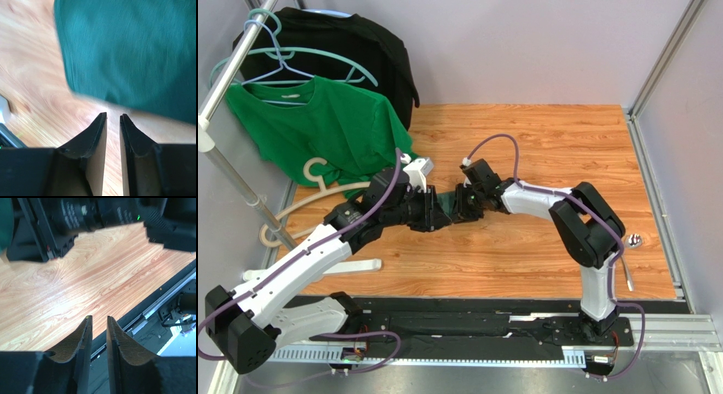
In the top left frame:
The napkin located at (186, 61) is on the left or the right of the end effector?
For the napkin located at (186, 61), it's right.
